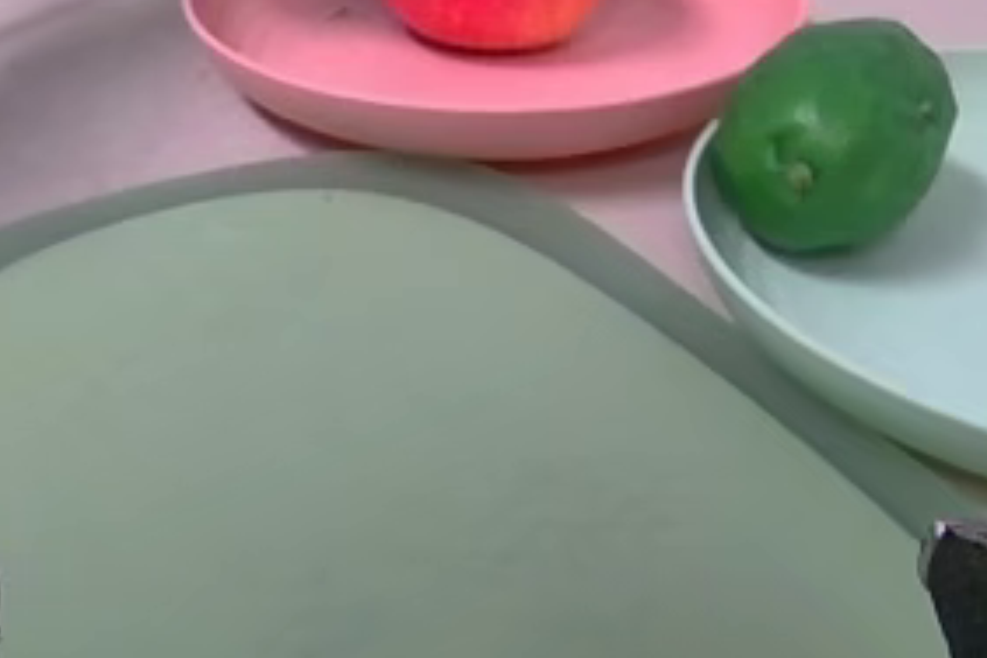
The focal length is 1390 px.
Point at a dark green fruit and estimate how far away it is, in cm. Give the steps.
Position in the image: (824, 159)
Edge pixels: (745, 227), (926, 46)
Span in the image = sqrt((926 - 745)^2 + (227 - 46)^2) = 256 px
True span ≈ 5.9 cm
Depth = focal length * true span / span in the image = 1390 * 5.9 / 256 = 32.0 cm
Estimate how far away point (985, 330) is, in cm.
31.7
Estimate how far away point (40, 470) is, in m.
0.29
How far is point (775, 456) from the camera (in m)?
0.29
